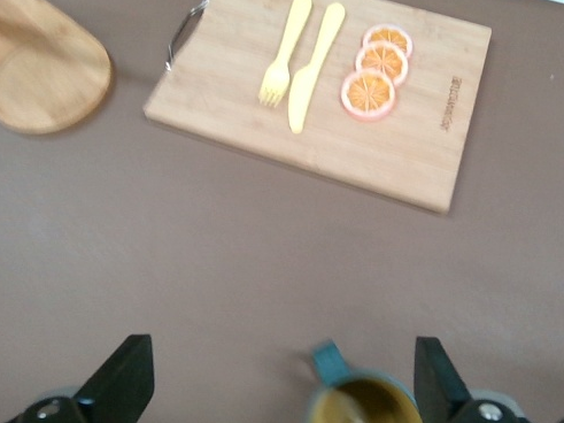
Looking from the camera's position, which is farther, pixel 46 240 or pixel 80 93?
pixel 80 93

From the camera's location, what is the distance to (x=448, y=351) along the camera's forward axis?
1.265 ft

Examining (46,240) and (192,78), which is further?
(192,78)

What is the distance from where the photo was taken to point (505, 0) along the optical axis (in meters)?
0.524

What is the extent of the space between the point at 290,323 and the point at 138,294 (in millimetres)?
142

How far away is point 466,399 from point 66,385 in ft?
1.243

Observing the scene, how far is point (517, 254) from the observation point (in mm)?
412

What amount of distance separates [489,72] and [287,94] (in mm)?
234

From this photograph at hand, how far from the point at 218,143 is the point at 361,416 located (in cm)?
29.2

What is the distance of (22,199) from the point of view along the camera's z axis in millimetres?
463

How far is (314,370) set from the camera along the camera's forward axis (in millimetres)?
388

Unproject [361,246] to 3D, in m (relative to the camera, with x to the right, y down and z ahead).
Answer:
(0.076, 0.033, 0.424)

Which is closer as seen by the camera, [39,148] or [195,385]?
[195,385]

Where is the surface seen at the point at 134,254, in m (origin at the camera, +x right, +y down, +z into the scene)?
(-0.139, 0.041, 0.435)

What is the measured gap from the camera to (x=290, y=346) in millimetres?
396

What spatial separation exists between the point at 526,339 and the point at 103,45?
1.794 feet

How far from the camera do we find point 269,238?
43.3 cm

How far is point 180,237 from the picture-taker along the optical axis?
439 millimetres

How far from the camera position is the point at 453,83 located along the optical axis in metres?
0.467

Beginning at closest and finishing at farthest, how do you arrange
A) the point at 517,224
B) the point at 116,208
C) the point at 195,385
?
the point at 195,385 → the point at 517,224 → the point at 116,208

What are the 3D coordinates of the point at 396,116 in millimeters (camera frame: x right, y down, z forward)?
(120, -99, 456)

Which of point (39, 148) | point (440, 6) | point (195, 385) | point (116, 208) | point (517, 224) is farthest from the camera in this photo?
point (440, 6)

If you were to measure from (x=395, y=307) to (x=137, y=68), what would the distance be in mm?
385
